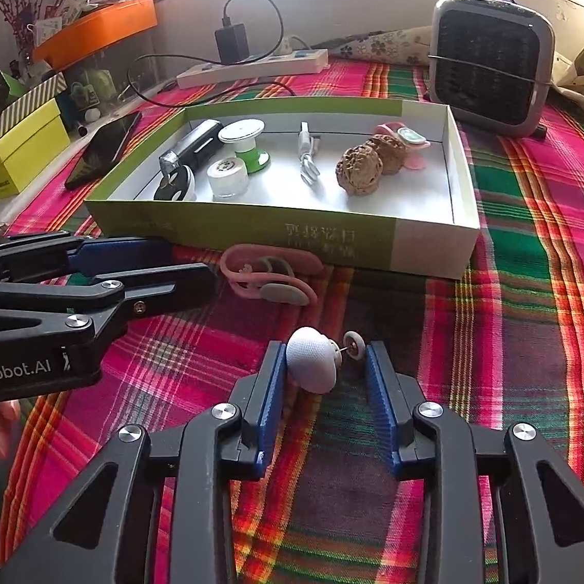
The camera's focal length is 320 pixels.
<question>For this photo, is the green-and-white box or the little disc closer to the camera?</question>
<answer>the little disc</answer>
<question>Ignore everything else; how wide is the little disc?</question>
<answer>1.9 cm</answer>
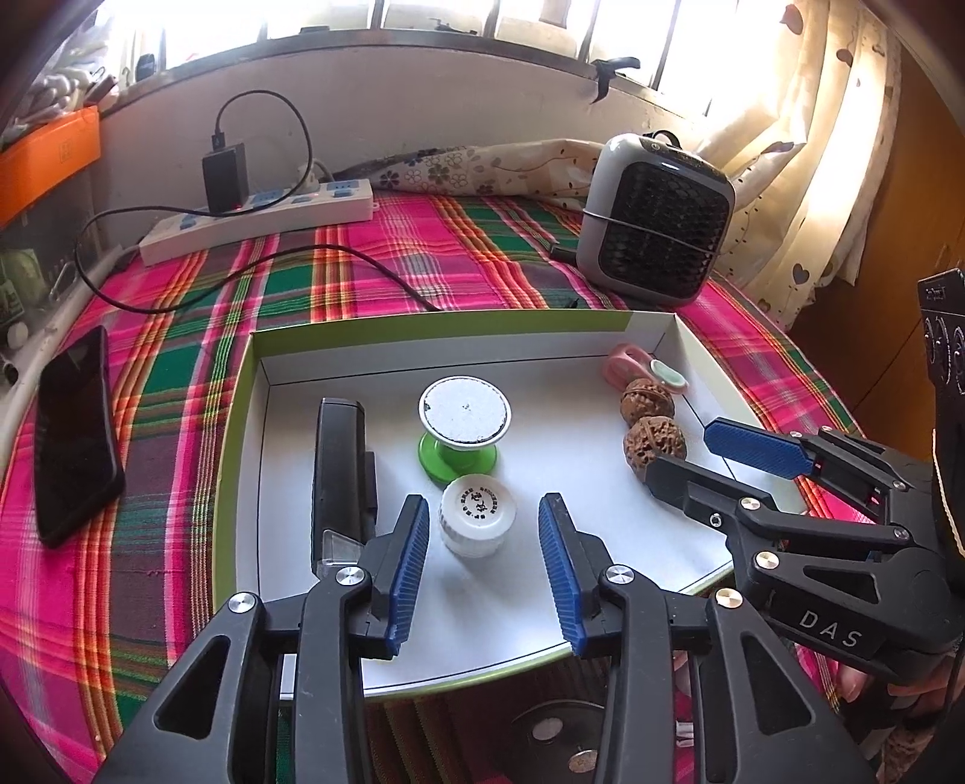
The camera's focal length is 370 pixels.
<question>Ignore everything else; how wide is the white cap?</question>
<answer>2.5 cm</answer>
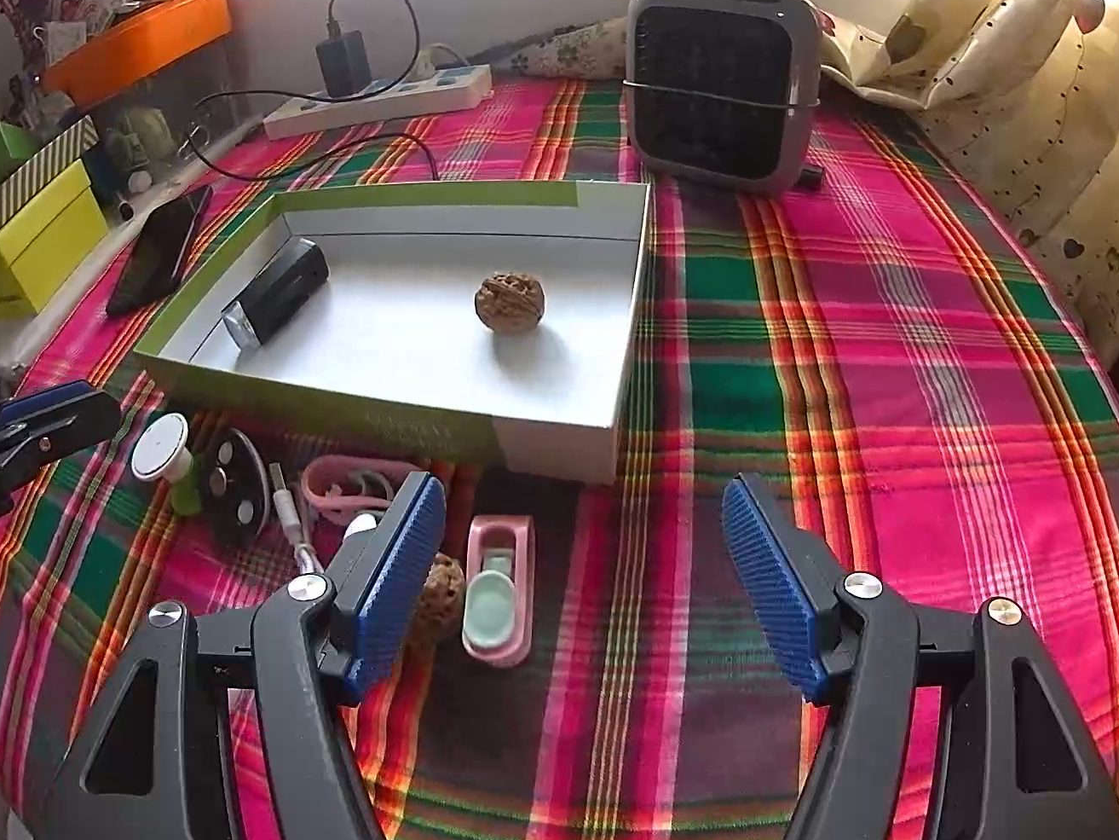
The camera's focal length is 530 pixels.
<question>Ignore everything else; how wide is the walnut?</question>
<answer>3.1 cm</answer>
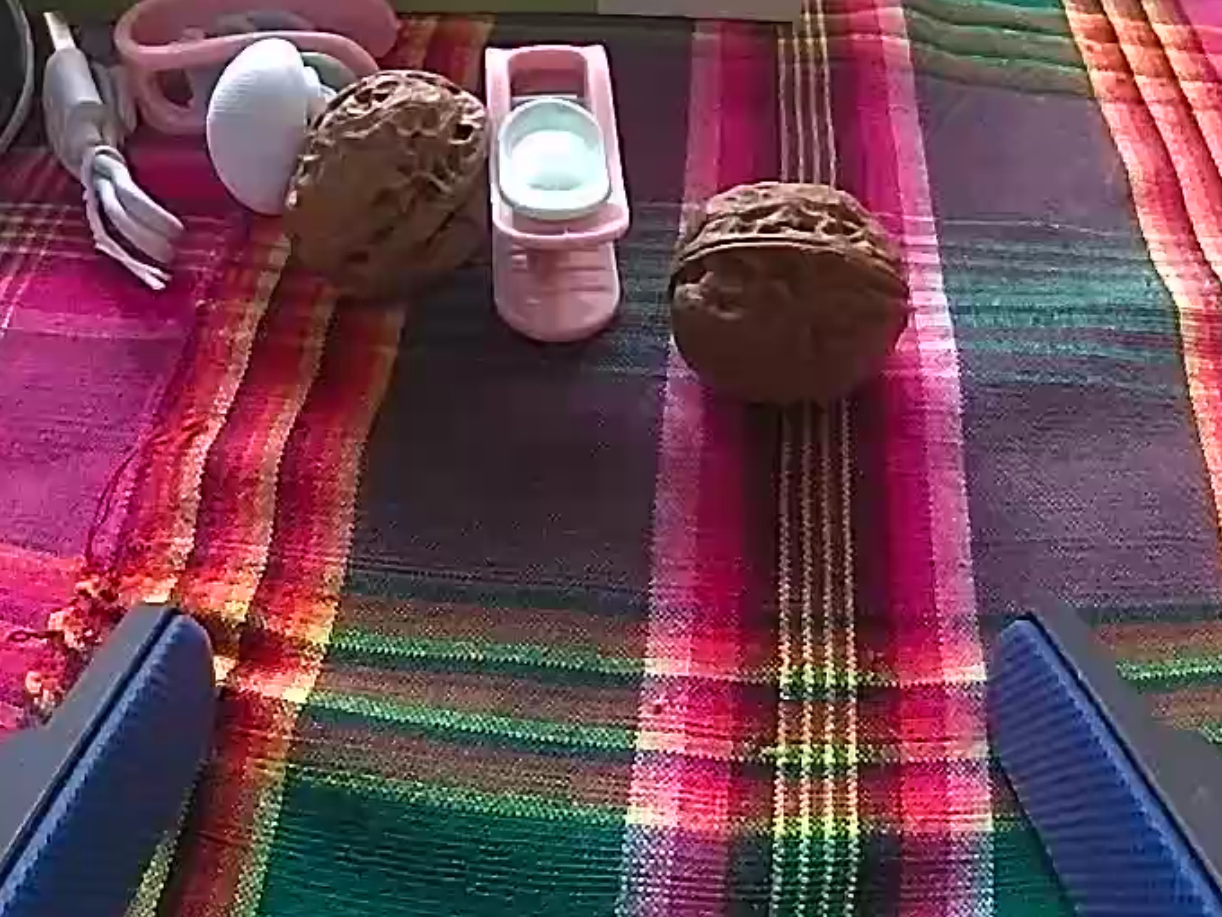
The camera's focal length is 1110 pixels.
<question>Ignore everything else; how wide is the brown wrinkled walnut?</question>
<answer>3.0 cm</answer>
